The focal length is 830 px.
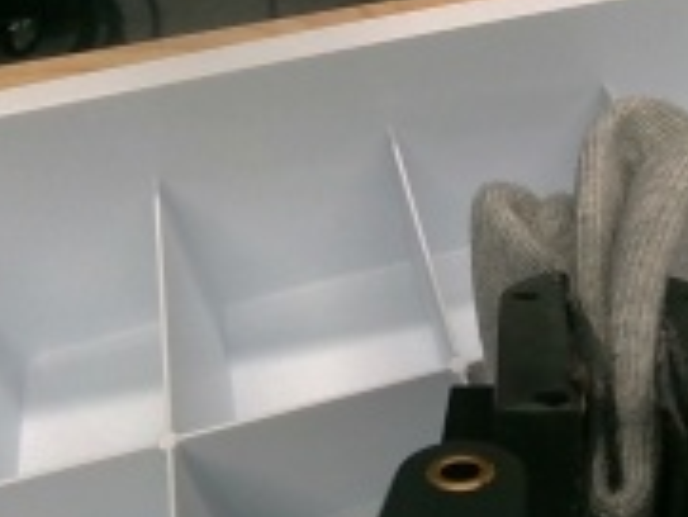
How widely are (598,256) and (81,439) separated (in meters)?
0.216

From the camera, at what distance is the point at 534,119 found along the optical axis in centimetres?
25.5

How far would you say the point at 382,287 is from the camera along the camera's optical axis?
29.0 centimetres

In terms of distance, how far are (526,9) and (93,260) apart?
15.2 cm

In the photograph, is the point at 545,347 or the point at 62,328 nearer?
the point at 545,347

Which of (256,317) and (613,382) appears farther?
(256,317)

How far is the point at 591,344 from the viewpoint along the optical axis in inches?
3.87

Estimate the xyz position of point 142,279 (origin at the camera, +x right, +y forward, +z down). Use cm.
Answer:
(-6.2, 28.5, 0.7)

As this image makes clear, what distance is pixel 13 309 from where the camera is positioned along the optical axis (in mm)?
285

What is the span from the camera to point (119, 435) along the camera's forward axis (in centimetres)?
28.0

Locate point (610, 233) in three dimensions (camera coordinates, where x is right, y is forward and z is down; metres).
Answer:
(0.036, 0.109, -0.003)

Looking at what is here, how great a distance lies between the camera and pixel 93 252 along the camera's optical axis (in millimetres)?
274

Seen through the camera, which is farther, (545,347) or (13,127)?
(13,127)

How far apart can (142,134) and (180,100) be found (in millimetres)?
16

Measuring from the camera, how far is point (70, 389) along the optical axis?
0.954ft

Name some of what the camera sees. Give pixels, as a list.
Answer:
- dividers (412,256)

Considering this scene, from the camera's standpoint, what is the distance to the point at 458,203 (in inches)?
10.80
